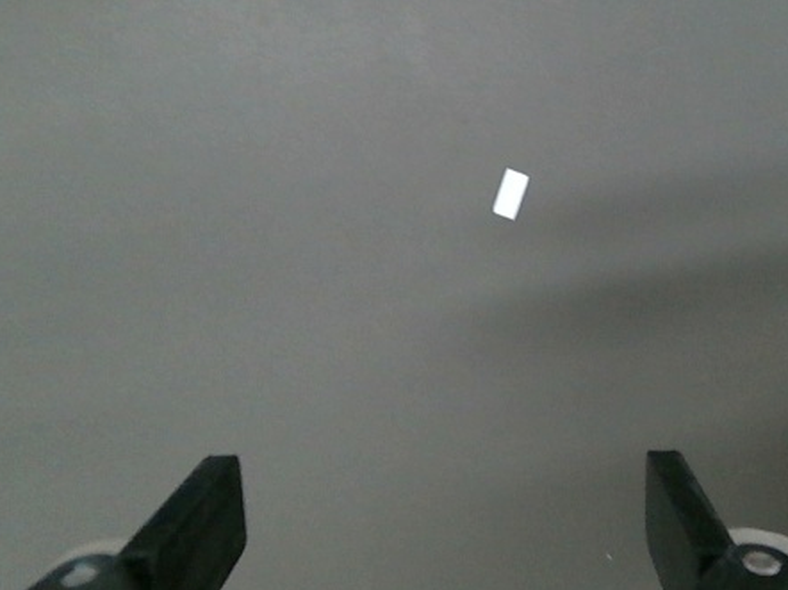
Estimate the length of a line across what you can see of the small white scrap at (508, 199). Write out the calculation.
True span ≈ 3.9 cm
Edges: (502, 218), (518, 172)
Apparent span = √((518 - 502)² + (218 - 172)²) = 49 px
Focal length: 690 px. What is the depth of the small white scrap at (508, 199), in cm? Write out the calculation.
Distance from the camera = focal length · true span / apparent span = 690 · 3.9 / 49 = 54.9 cm
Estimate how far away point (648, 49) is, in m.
0.529
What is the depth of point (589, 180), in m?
0.555
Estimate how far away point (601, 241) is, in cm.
56.7
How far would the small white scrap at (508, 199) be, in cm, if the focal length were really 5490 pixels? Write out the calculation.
Distance from the camera = focal length · true span / apparent span = 5490 · 3.9 / 49 = 437.0 cm
